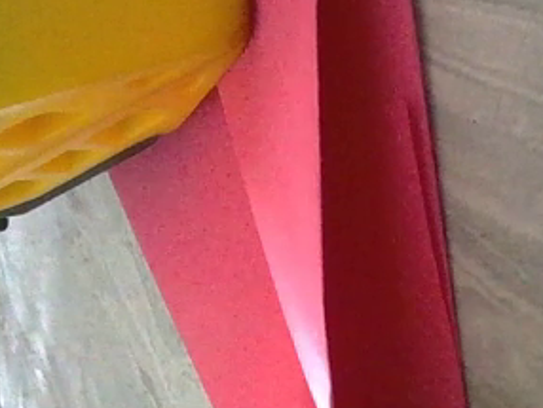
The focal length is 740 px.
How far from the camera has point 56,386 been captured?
11.91 inches

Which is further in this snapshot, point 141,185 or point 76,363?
point 76,363

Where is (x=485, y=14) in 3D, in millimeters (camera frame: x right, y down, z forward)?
(22, -20, 75)

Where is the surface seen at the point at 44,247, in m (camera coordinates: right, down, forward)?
(-0.086, 0.016, 0.291)

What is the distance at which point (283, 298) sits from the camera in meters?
0.112

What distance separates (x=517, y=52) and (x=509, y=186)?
1.4 cm

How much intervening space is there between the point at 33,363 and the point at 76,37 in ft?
0.952

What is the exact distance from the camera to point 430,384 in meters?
0.087

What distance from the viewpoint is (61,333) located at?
0.284 metres

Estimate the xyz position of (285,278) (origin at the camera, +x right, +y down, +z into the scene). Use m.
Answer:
(0.002, 0.011, 0.109)

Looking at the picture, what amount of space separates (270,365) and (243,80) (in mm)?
45

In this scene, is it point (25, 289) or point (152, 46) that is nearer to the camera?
point (152, 46)

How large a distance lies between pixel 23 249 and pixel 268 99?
0.853 feet

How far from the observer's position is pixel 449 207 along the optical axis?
0.083 m

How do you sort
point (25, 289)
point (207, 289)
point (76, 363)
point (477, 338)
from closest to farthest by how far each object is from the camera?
point (477, 338)
point (207, 289)
point (76, 363)
point (25, 289)

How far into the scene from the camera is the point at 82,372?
10.19 inches

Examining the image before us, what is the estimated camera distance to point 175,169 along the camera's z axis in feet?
0.443

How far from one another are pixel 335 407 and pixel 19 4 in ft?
0.205

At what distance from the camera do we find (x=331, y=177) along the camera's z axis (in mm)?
96

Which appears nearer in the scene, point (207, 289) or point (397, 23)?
point (397, 23)

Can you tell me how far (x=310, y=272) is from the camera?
0.334ft

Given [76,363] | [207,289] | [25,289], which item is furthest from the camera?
[25,289]
